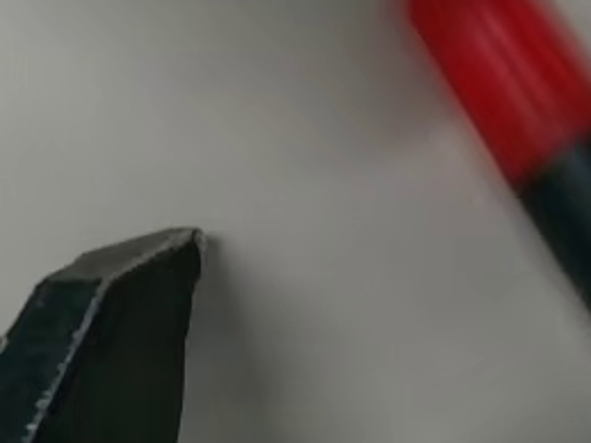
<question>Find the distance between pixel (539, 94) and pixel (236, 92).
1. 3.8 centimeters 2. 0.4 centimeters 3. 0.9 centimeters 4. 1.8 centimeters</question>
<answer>1</answer>
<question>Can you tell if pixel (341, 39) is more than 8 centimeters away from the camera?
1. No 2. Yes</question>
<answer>2</answer>
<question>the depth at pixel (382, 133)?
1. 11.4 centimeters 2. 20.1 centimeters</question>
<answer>1</answer>
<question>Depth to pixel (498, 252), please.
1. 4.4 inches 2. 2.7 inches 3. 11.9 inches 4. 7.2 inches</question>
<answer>1</answer>
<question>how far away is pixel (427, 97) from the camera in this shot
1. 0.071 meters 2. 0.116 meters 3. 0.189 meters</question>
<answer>2</answer>
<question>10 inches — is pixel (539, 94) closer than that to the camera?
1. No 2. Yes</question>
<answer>2</answer>
